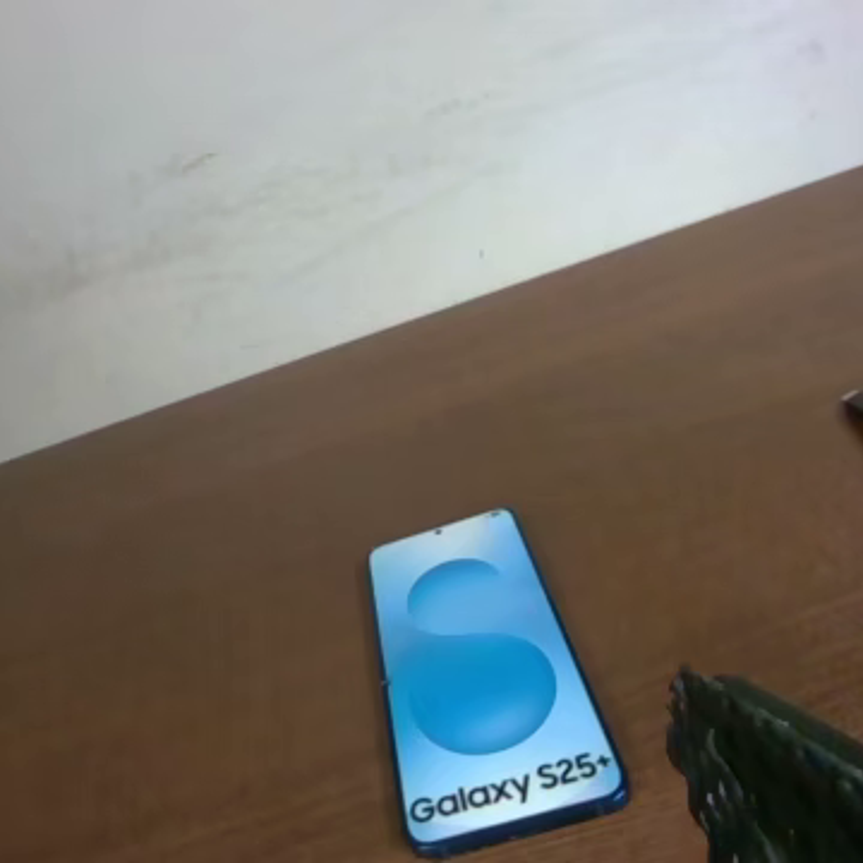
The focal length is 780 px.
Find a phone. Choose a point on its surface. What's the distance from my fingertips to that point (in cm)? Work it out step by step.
Where the fingertips would meet: pixel (329, 708), depth ≈ 9.5 cm
Phone: pixel (509, 765), depth ≈ 26.7 cm
Ahead = object depth - fingertip depth = 26.7 - 9.5 = 17.2 cm
Right of the fingertips ≈ 6.0 cm
Down from the fingertips ≈ 8.1 cm
Straight-line distance = √(ahead² + right² + down²) = √(17.2² + 6.0² + 8.1²) = 19.9 cm
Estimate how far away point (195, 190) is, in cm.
56.5
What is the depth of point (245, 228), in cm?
58.2
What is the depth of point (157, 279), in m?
0.593
